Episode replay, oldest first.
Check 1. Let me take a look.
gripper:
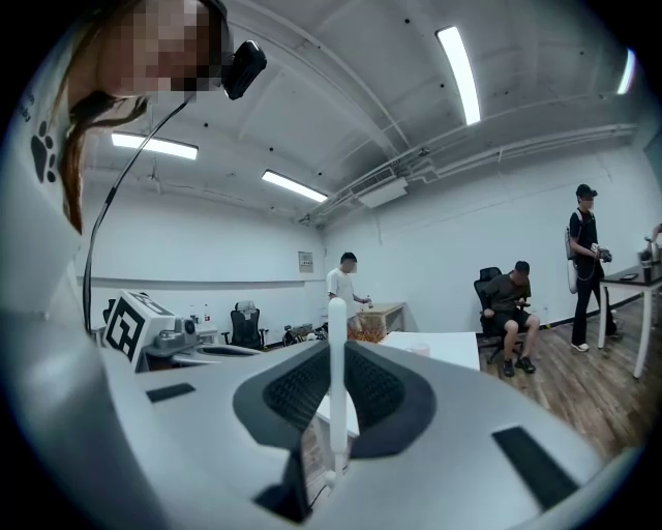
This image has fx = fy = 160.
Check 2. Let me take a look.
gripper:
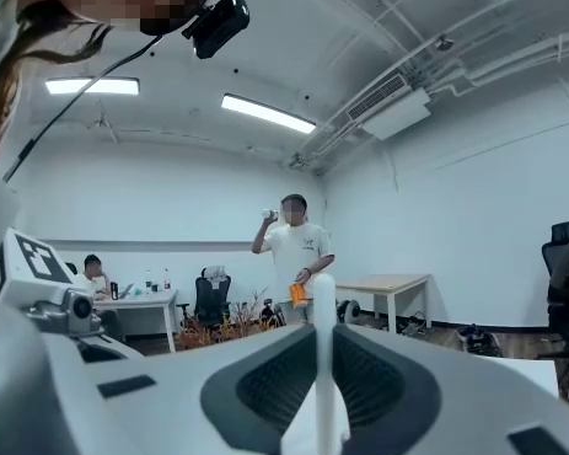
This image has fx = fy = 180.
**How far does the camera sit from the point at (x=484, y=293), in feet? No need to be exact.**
4

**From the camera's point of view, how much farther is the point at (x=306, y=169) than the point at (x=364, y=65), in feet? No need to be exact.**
7

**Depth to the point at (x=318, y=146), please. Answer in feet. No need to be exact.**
12

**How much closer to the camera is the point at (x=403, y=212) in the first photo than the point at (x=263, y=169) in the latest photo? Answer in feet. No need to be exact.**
2

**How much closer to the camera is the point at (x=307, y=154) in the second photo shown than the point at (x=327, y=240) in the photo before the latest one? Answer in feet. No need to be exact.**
3

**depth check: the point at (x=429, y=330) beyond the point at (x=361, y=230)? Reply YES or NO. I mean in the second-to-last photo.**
NO.

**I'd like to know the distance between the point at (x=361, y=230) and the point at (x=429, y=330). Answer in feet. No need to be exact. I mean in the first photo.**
9

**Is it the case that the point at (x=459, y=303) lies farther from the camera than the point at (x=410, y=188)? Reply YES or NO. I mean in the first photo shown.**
NO.

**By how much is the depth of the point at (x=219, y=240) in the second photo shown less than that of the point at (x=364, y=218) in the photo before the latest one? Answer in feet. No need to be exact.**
2

